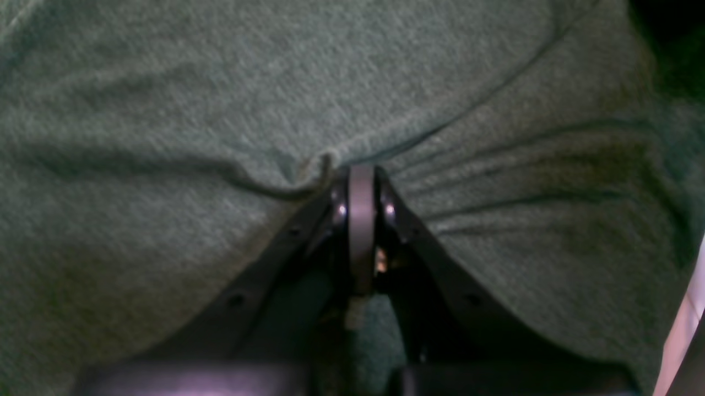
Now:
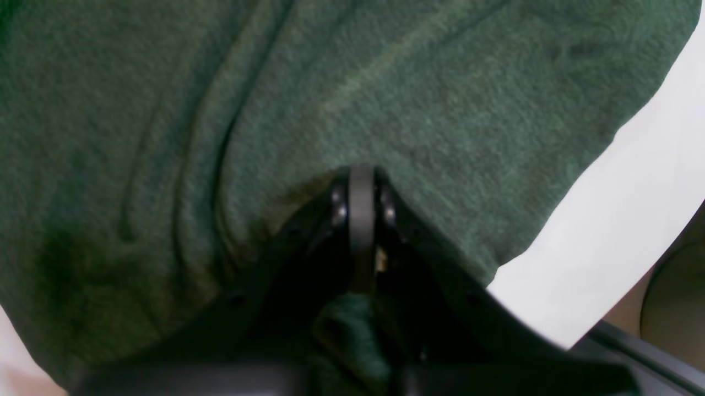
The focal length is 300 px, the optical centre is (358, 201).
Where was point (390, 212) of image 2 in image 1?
on the gripper
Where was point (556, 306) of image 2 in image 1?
out of view
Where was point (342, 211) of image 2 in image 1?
on the gripper
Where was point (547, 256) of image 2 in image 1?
out of view
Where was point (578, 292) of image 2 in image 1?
out of view
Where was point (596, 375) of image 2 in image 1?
on the gripper
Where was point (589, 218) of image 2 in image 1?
out of view
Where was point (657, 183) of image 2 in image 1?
out of view
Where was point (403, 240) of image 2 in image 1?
on the gripper
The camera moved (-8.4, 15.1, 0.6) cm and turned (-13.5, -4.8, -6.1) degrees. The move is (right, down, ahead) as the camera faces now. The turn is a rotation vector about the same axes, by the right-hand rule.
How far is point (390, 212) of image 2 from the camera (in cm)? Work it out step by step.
Same point in image 1: it moves with the camera, so can't triangulate
Depth ≈ 9.2 cm
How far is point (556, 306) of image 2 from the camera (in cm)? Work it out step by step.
Same point in image 1: out of view, so can't triangulate
Depth ≈ 16.6 cm
